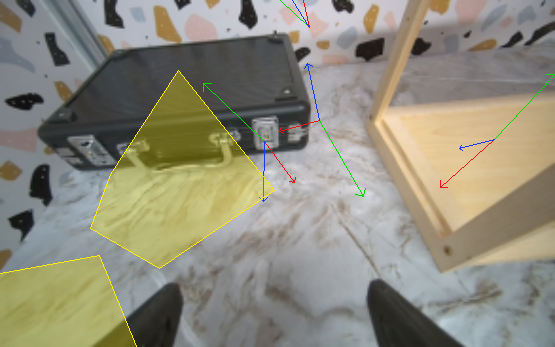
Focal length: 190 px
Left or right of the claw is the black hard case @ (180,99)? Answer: Easy: left.
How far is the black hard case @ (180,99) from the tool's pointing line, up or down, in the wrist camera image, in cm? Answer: Looks like 6.5 centimeters up.
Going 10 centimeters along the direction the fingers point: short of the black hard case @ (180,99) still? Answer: Yes
